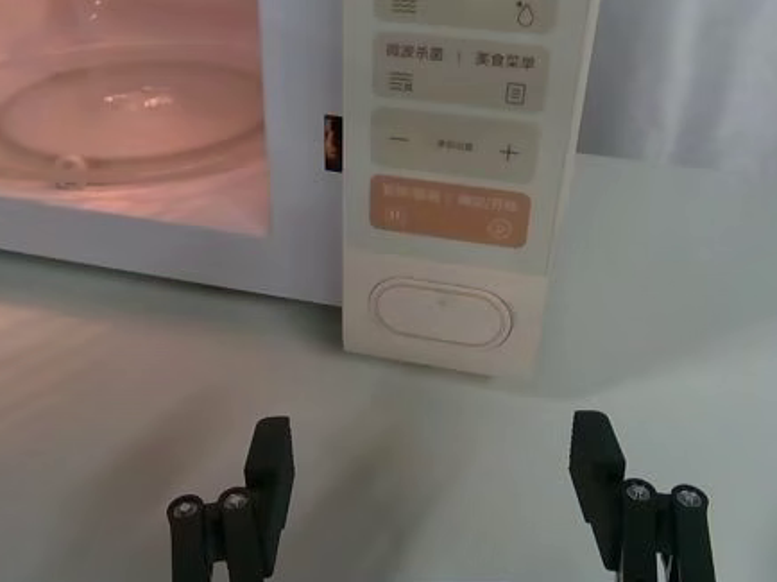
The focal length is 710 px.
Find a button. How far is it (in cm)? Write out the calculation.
Position in the image: (439, 314)
Edge pixels: (371, 301), (513, 324)
Apparent span = √((513 − 371)² + (324 − 301)²) = 144 px
True span ≈ 5.7 cm
Depth = focal length × true span / apparent span = 710 × 5.7 / 144 = 28.1 cm
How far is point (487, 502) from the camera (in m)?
0.254
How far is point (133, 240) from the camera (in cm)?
33.3
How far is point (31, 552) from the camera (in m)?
0.228
